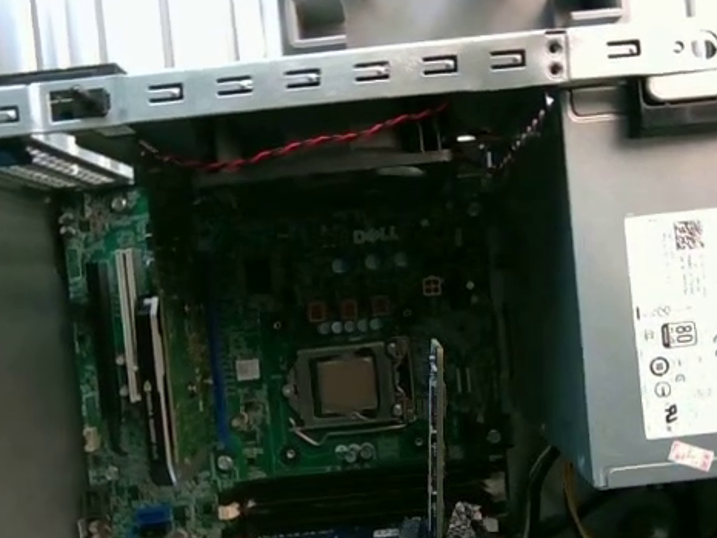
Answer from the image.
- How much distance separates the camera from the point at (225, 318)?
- Around 357 mm.
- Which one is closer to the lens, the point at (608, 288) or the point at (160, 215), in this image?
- The point at (608, 288).
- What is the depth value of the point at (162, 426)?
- Around 284 mm.
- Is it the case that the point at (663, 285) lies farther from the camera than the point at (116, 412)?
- No.
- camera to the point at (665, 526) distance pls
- Around 345 mm.
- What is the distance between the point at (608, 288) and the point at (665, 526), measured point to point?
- Around 226 mm.
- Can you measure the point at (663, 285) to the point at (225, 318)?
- Around 239 mm.
